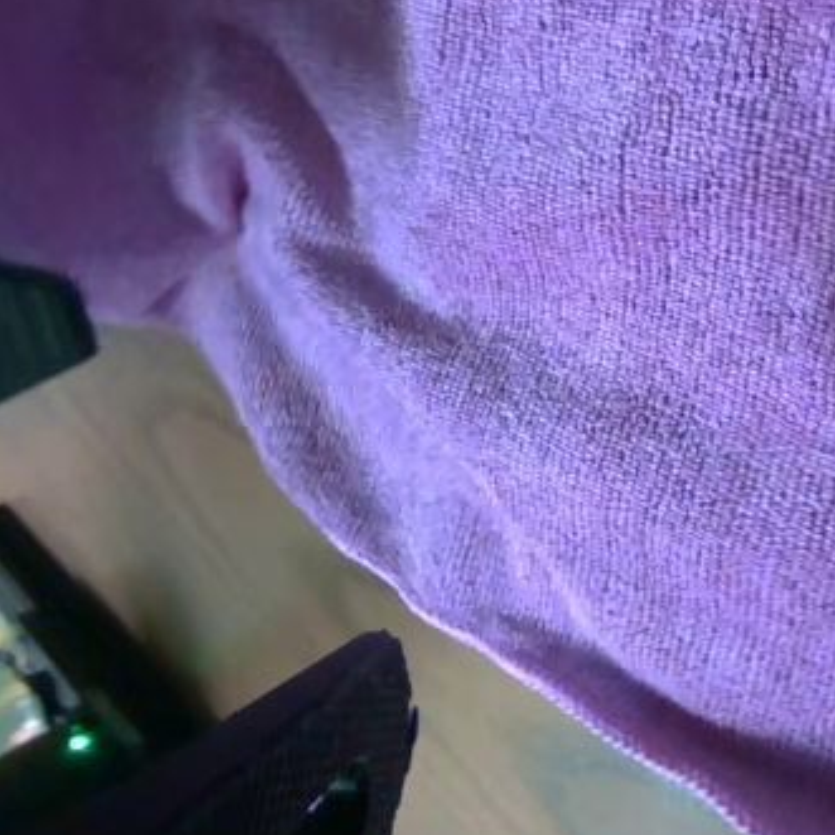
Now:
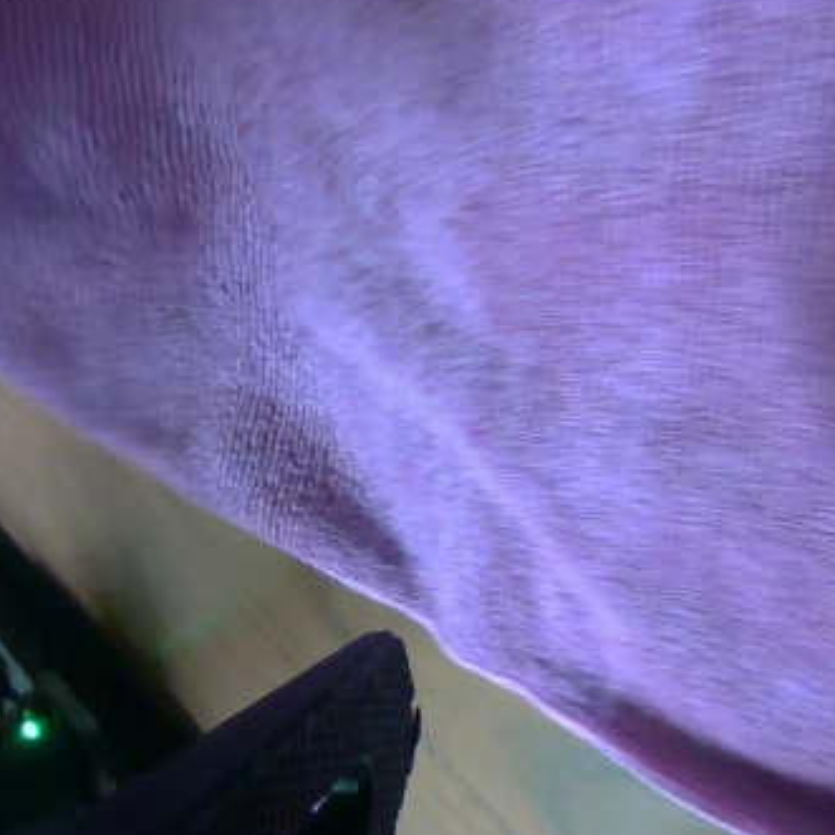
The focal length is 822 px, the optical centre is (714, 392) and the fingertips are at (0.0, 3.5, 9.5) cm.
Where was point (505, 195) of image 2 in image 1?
[468, 204]
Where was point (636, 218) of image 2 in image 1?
[587, 224]
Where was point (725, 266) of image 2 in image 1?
[665, 266]
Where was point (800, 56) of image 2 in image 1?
[722, 76]
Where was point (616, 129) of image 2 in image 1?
[567, 144]
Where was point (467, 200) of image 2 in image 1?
[433, 209]
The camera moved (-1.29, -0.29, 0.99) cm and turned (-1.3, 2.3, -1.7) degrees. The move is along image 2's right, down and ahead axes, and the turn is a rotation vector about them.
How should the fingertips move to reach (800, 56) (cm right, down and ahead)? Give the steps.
In image 1: (722, 76)
Lens distortion: small
With the camera's turn undone = (722, 76) rotated by (1.3, -2.3, 1.7) degrees = (699, 54)
Parallax in x = 699 − 800 = -101 px
Pixels from centre = 699 − 714 = -15 px
Depth = (focal length × move right − pixels from centre × move ahead) ÷ parallax = (822 × (-1.29) − (-15) × 0.99) ÷ (-101) = (-1060.38 − (-14.85)) ÷ (-101) = -1045.53 ÷ (-101) = 10.4 cm
Right of the camera = (x − centre x) × depth ÷ focal length = (800 − 714) × 10.4 ÷ 822 = 1.1 cm
Down from the camera = (y − centre y) × depth ÷ focal length = (56 − 392) × 10.4 ÷ 822 = -4.3 cm
Offset = (right, down, depth) − fingertips = (1.1, -4.3, 10.4) − (0.0, 3.5, 9.5) = (1.1, -7.8, 0.9) cm
Between the fingers? no
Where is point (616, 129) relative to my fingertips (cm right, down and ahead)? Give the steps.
In image 1: (567, 144)
Lens distortion: small
With the camera's turn undone = (567, 144) rotated by (1.3, -2.3, 1.7) degrees = (539, 117)
Parallax in x = 539 − 616 = -77 px
Pixels from centre = 539 − 714 = -175 px
Depth = (focal length × move right − pixels from centre × move ahead) ÷ parallax = (822 × (-1.29) − (-175) × 0.99) ÷ (-77) = (-1060.38 − (-173.25)) ÷ (-77) = -887.13 ÷ (-77) = 11.5 cm
Right of the camera = (x − centre x) × depth ÷ focal length = (616 − 714) × 11.5 ÷ 822 = -1.4 cm
Down from the camera = (y − centre y) × depth ÷ focal length = (129 − 392) × 11.5 ÷ 822 = -3.7 cm
Offset = (right, down, depth) − fingertips = (-1.4, -3.7, 11.5) − (0.0, 3.5, 9.5) = (-1.4, -7.2, 2.0) cm
Between the fingers? no
